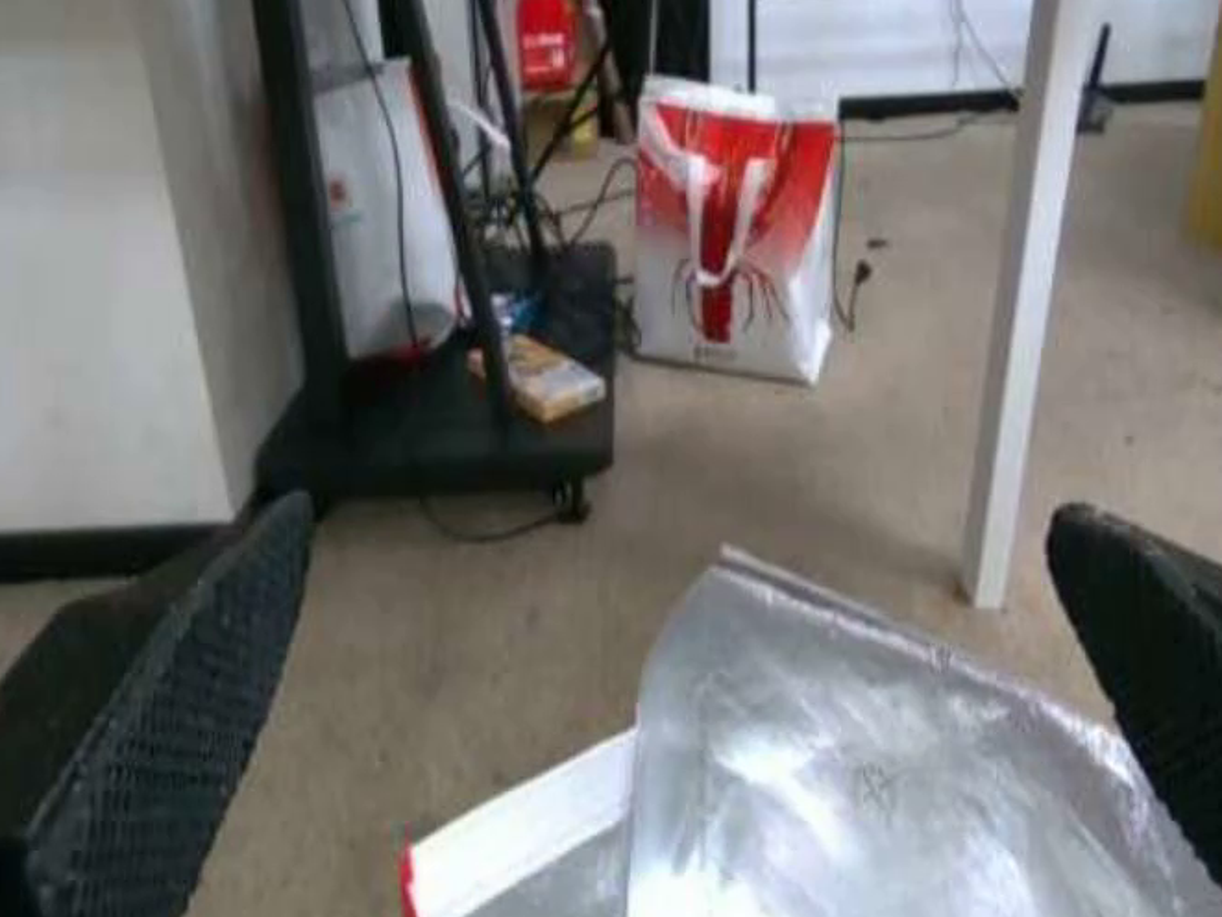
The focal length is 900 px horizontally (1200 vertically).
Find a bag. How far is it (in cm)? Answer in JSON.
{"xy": [736, 172], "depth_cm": 122.9}
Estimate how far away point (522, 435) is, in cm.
104.3
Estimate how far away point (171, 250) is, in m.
0.876
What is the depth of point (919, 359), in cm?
135.6
